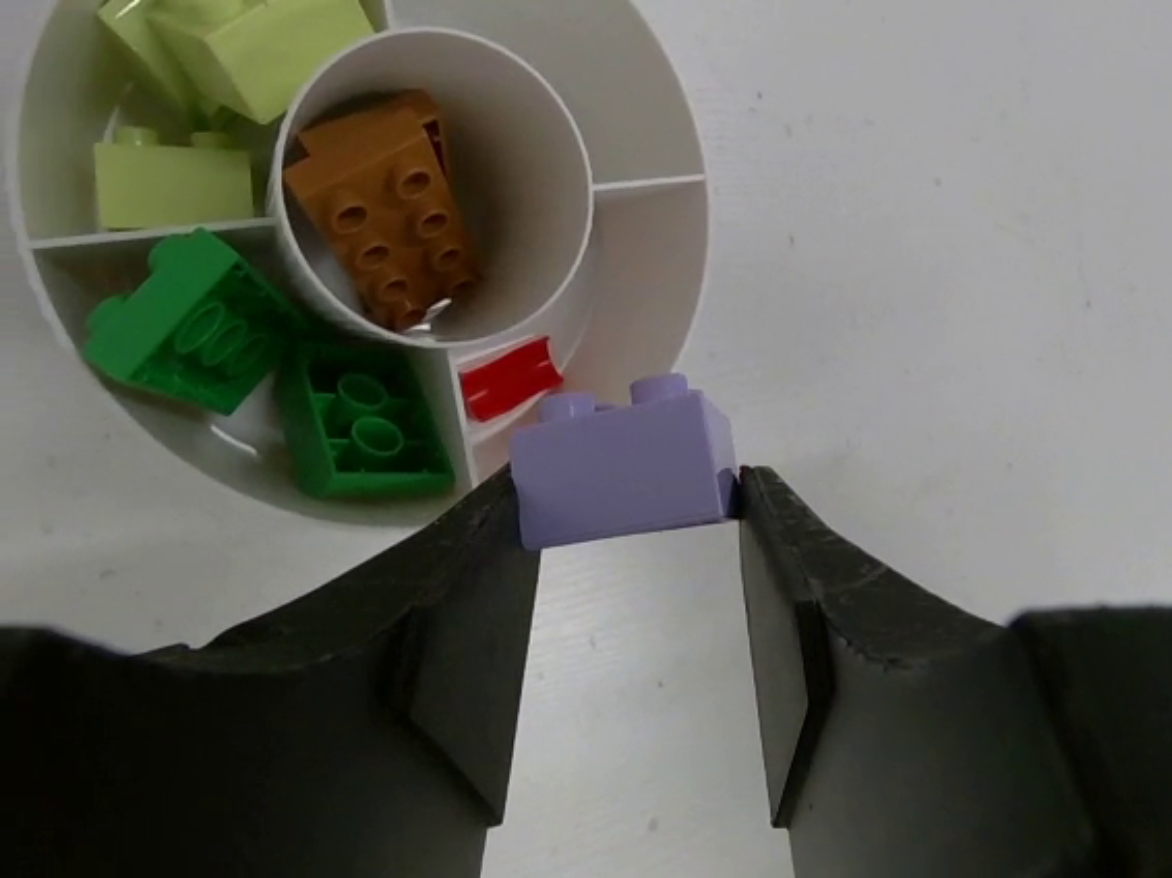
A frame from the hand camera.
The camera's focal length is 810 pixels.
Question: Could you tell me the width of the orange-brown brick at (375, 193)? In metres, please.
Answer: 0.030 m, roughly.

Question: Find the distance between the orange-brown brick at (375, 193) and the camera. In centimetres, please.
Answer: Close to 18.3 cm.

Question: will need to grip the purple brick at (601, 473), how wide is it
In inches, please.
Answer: Probably around 0.8 in.

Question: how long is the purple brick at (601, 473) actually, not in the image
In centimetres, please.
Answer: I'd say 3.6 cm.

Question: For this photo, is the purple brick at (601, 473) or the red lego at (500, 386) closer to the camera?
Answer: Going with the purple brick.

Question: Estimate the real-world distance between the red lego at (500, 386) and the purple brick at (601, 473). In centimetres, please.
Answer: Looks like 12.7 cm.

